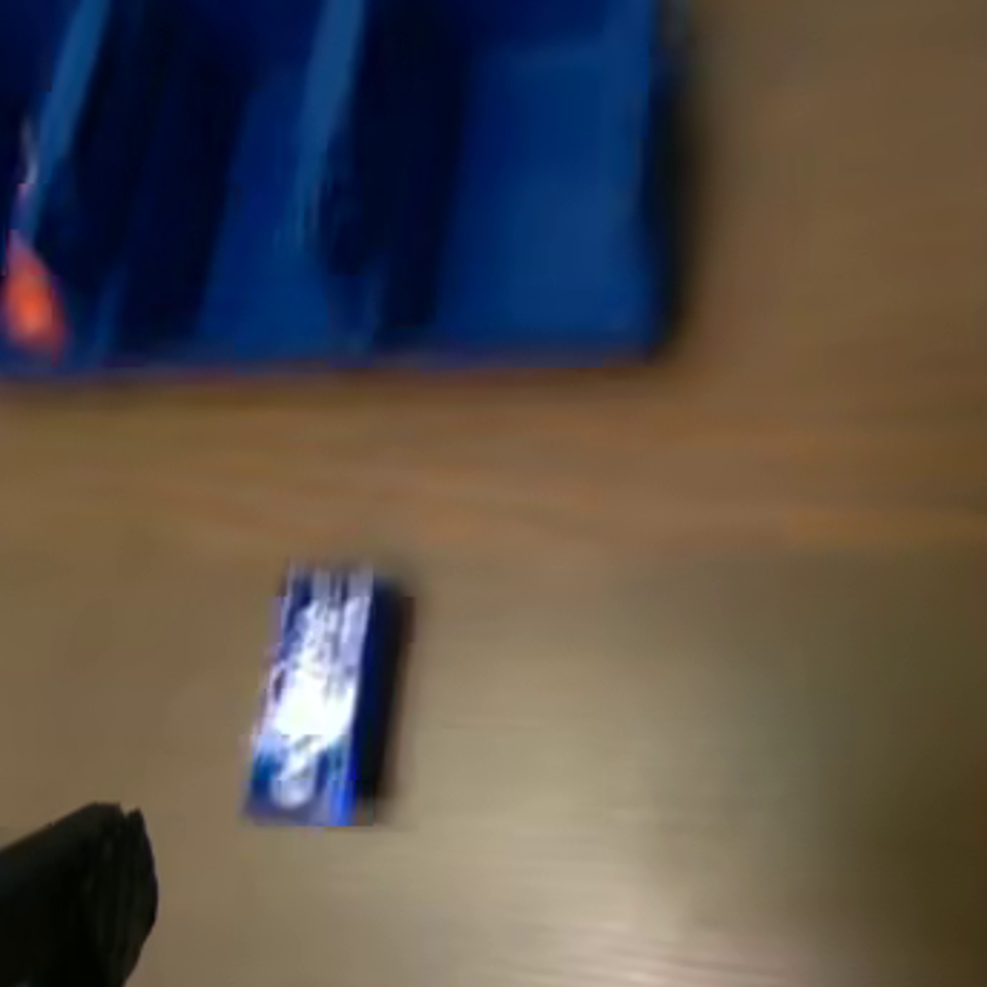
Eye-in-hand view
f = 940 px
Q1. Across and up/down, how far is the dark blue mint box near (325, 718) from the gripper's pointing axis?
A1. It's 8.5cm to the left and 11.2cm down.

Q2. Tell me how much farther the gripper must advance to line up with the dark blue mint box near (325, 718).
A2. Around 14.7cm forward.

